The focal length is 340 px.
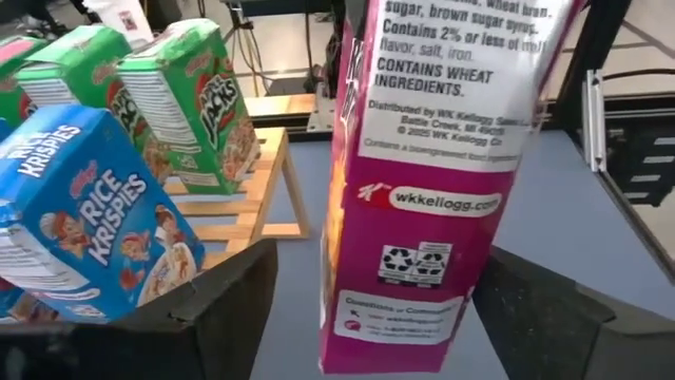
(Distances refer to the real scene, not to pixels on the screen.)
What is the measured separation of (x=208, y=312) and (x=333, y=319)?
0.136 ft

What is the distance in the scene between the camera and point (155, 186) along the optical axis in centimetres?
20.5

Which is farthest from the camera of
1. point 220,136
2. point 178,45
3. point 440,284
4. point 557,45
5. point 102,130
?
point 220,136

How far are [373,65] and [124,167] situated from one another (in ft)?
0.543

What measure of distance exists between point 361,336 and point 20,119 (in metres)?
0.319

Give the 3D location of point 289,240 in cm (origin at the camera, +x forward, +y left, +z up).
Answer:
(46.9, 7.0, -6.4)

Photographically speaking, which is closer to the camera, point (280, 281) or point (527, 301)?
point (527, 301)

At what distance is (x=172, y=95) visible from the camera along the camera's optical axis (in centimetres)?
22.2

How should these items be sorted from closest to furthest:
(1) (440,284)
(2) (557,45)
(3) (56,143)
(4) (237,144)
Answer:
1. (2) (557,45)
2. (1) (440,284)
3. (3) (56,143)
4. (4) (237,144)

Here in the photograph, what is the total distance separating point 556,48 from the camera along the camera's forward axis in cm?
6.4

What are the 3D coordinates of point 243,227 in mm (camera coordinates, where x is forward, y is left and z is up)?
(268, 76, -27)

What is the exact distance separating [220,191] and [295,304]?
0.591ft

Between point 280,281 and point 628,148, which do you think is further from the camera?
point 628,148

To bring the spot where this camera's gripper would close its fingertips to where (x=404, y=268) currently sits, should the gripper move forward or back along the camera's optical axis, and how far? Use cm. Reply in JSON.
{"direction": "back", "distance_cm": 2.5}

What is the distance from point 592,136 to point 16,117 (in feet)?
2.202

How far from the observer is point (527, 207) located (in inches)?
18.23

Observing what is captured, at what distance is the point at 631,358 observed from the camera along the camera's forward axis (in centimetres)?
5.2

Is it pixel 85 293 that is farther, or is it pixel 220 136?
pixel 220 136

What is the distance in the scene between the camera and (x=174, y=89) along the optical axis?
0.725ft

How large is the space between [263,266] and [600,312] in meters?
0.073

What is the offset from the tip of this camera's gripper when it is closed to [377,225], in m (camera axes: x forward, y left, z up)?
(-0.029, 0.001, 0.011)

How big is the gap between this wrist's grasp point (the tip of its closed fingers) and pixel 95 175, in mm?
138

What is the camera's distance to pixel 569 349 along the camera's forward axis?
0.064 m

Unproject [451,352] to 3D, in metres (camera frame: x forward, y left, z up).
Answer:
(0.342, -0.112, -0.160)

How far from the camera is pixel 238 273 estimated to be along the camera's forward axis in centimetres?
7.8

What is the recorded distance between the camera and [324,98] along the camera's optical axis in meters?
0.691

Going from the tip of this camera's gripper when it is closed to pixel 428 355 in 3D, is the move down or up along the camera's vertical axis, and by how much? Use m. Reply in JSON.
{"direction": "down", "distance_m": 0.027}
